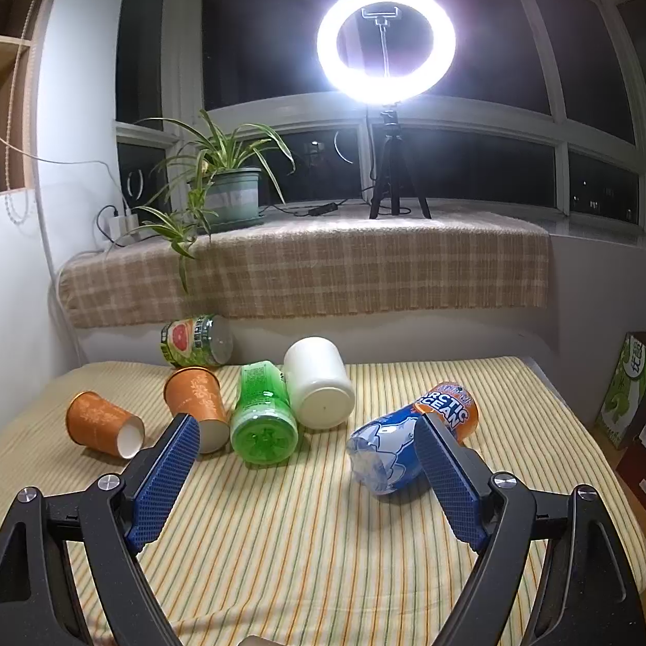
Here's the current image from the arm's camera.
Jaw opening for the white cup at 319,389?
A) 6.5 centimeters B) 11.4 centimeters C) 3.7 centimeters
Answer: A
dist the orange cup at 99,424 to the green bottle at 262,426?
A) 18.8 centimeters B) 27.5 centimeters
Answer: A
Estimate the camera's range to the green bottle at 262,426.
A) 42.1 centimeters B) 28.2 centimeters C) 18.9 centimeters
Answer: B
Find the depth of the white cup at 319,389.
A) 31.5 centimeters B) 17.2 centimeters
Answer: A
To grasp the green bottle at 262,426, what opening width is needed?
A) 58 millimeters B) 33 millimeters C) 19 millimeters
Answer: A
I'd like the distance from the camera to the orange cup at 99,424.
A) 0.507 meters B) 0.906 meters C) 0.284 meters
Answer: C
